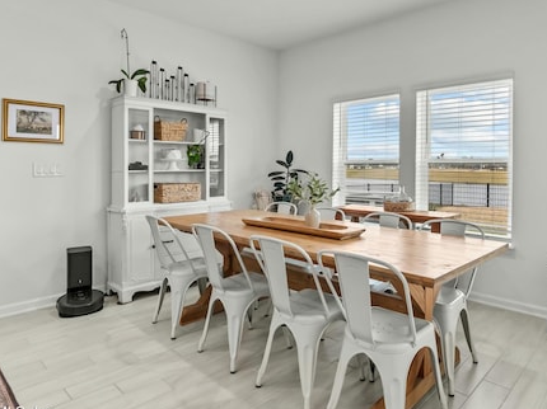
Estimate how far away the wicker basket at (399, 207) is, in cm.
392.6
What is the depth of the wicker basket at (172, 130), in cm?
422.7
